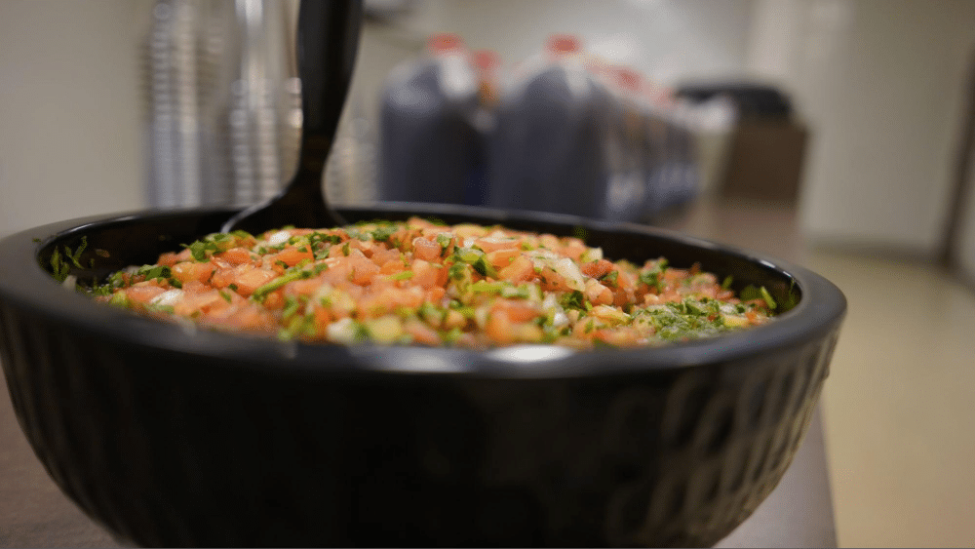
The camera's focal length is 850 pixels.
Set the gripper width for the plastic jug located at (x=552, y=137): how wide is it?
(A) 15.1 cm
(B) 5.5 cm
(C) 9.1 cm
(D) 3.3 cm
(A) 15.1 cm

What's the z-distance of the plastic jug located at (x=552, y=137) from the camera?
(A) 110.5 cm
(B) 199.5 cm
(A) 110.5 cm

